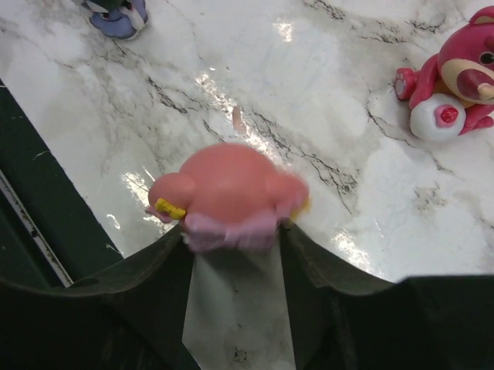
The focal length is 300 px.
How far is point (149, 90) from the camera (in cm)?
16.6
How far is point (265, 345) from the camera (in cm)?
14.6
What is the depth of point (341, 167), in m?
0.16
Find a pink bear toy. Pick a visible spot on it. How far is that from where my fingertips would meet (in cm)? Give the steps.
Where the fingertips would meet: pixel (236, 226), depth ≈ 14.9 cm
Pink bear toy: pixel (228, 196), depth ≈ 11.6 cm
Forward = object depth - fingertip depth = 11.6 - 14.9 = -3.3 cm
Right of the fingertips ≈ -0.2 cm
Down from the fingertips ≈ -1.6 cm
Total distance = √(forward² + right² + down²) = √((-3.3)² + (-0.2)² + (-1.6)²) = 3.7 cm
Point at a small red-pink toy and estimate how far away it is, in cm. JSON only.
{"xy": [450, 92], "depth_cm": 13.2}
